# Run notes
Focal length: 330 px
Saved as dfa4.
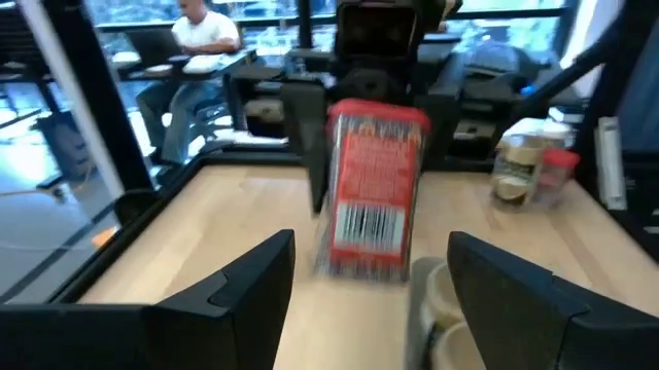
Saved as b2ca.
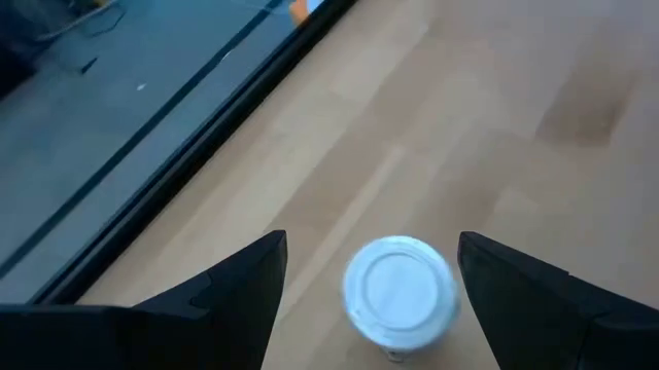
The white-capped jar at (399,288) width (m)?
0.045 metres
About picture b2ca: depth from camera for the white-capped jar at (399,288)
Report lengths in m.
0.133 metres
